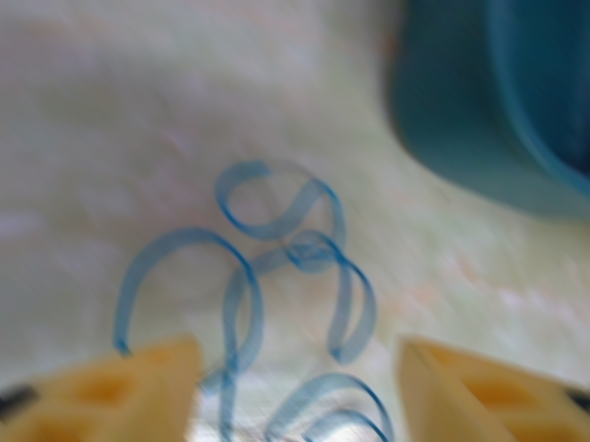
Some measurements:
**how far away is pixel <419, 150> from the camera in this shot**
16.1cm.

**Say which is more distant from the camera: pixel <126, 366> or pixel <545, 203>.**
Pixel <545, 203>.

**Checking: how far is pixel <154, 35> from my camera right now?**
13.1cm.

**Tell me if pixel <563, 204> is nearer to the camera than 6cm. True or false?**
False.

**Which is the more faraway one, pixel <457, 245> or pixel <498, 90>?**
Pixel <457, 245>.

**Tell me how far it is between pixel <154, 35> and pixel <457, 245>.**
16.6cm.

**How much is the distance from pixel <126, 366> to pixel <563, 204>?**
16.6cm.

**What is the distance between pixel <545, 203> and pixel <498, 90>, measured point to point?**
7.5cm.

